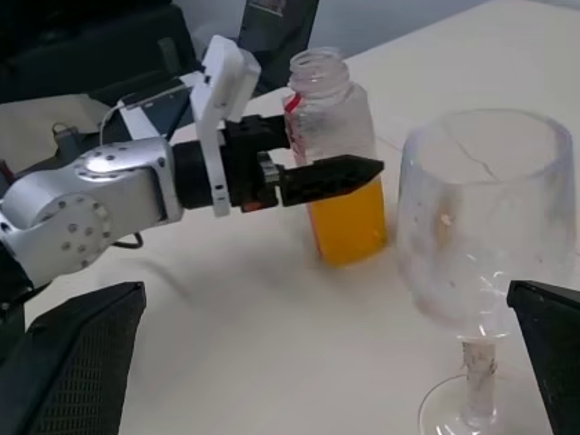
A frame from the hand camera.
camera depth of the spot at pixel (304,199) ... 37.9 cm.
measured depth of the spot at pixel (54,236) ... 32.9 cm.
camera distance the spot at pixel (359,289) minus the spot at pixel (559,412) ... 31.5 cm.
the spot at pixel (475,323) distance from the spot at pixel (348,420) ... 12.9 cm.
estimated depth of the spot at pixel (475,323) ... 21.7 cm.
distance camera to the spot at pixel (348,420) ... 31.3 cm.
